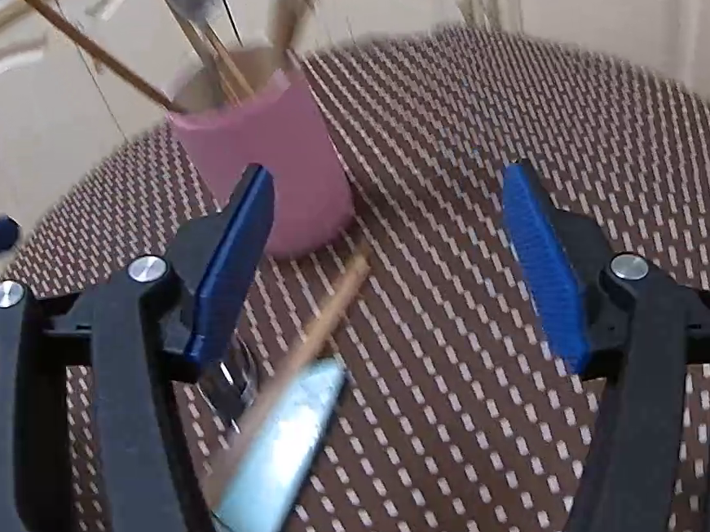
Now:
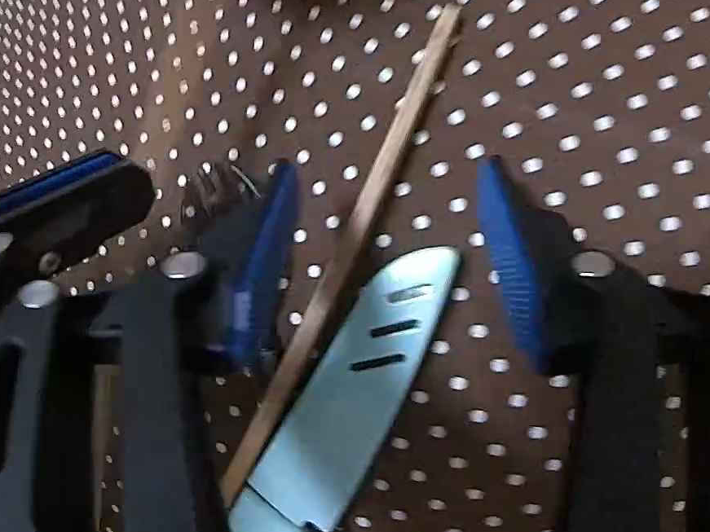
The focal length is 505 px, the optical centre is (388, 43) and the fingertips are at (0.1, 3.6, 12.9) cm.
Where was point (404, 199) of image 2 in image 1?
[332, 351]
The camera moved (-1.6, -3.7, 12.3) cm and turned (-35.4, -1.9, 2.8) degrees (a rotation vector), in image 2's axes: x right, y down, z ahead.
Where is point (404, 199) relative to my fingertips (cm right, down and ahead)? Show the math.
Match in image 1: (332, 351)
Lens distortion: too large to triangulate
Estimated depth ≈ 14.1 cm
Right of the camera ≈ 0.5 cm
Down from the camera ≈ 4.5 cm
From the fingertips = (right, down, depth) − fingertips = (0.5, 4.5, 14.1) − (0.1, 3.6, 12.9) = (0.4, 0.9, 1.2) cm
Between the fingers? maybe
